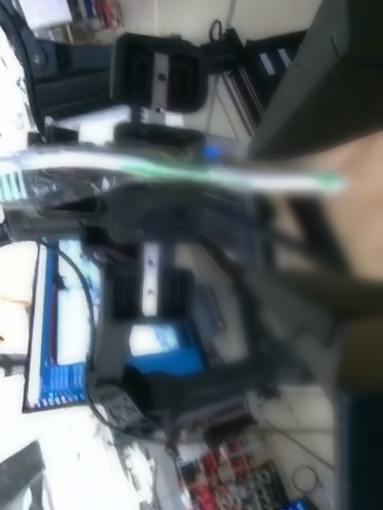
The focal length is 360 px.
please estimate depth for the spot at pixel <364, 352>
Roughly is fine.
The camera is 44mm from the spot at pixel <364, 352>.
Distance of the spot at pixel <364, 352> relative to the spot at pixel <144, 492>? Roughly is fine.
Just about 5279mm.
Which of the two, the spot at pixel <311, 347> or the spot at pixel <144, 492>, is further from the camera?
The spot at pixel <144, 492> is further.
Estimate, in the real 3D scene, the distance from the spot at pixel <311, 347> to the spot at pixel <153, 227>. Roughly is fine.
Around 164mm.
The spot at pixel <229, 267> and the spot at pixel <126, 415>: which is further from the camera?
My answer is the spot at pixel <229, 267>.
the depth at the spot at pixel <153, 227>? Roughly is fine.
The spot at pixel <153, 227> sits about 220mm away.
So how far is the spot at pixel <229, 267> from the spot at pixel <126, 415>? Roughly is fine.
roughly 582mm
